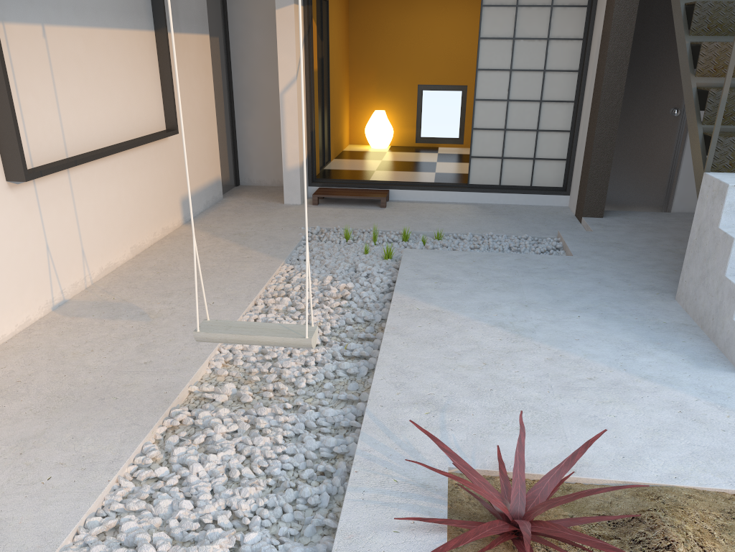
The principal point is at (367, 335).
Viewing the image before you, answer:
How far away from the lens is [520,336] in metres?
3.21

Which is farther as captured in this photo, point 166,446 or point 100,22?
point 100,22

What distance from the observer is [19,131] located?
10.1 ft

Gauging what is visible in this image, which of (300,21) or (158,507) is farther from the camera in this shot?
(158,507)

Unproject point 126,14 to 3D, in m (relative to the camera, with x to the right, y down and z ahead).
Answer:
(-1.59, -2.12, 4.19)

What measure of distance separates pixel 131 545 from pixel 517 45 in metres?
5.37

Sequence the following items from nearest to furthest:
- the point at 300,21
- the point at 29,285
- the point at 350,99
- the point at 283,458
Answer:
1. the point at 300,21
2. the point at 283,458
3. the point at 29,285
4. the point at 350,99

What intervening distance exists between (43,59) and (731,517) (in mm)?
3769

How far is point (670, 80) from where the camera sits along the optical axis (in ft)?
17.6

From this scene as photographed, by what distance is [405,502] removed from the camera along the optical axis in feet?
6.67

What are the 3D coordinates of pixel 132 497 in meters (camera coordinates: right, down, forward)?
(-0.81, 0.56, 2.19)

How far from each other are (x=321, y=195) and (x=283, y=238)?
3.89 ft

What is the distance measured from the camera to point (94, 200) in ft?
13.0

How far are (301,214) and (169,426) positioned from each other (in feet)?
11.3

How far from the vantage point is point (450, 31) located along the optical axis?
8.14 metres

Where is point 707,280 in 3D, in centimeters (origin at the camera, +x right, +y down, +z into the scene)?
(176, -29, 328)

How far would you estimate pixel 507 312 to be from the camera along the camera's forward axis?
350cm

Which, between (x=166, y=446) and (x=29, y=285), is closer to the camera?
(x=166, y=446)

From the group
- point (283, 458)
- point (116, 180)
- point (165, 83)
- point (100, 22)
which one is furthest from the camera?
point (165, 83)

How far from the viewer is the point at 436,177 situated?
21.9 feet

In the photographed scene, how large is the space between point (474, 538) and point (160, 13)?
14.4 ft

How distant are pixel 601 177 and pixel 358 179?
2421 mm

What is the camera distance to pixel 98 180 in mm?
4009
